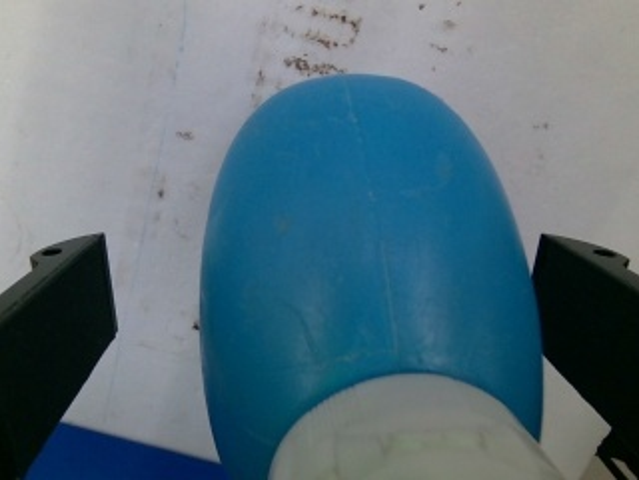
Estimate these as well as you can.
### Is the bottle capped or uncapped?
Capped

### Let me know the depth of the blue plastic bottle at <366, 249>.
54 millimetres

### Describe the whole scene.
A smooth blue plastic bottle with a whitish cap sits between two black gripper fingers. Beneath it is a white surface marked with dark brown specks and smudges. A strip of bright blue shows at the lower left.

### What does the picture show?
A close view of a blue bottle with a pale cap between a gripper's black fingers, over a dirty white surface.

